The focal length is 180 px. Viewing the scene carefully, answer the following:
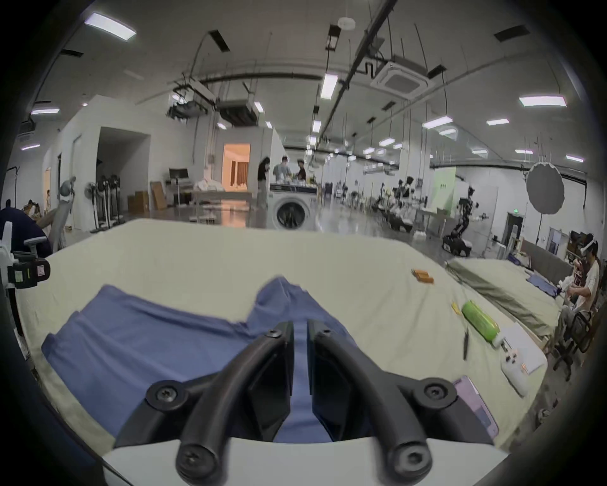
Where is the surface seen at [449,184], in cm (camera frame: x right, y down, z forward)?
(412.2, -165.5, 380.5)

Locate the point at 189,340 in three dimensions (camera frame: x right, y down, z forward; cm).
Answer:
(-21.8, 18.4, 26.6)

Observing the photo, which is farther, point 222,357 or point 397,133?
point 397,133

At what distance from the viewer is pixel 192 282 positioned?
1.464 feet

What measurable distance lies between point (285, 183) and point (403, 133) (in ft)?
22.850

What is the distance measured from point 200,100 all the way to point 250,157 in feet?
10.122

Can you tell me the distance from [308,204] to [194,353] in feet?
6.712

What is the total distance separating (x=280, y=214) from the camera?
222.3 centimetres

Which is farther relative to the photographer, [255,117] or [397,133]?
[397,133]

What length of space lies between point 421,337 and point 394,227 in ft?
15.780

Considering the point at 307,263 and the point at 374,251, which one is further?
the point at 374,251

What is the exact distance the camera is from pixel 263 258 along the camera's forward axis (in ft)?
2.202

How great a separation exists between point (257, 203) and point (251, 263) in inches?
225.72

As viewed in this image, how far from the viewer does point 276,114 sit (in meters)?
7.323

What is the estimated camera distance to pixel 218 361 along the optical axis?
0.796ft

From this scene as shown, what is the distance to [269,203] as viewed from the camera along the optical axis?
2.139m

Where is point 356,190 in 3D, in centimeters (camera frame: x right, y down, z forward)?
(234.7, -237.0, 761.9)

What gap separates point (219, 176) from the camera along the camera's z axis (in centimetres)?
648.6

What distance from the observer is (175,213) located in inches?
163.69

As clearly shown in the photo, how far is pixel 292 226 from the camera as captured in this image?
2287 millimetres

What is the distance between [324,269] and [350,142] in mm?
8903

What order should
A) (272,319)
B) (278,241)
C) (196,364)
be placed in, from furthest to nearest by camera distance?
(278,241), (272,319), (196,364)

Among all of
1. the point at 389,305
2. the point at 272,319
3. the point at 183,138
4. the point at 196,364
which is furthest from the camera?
the point at 183,138
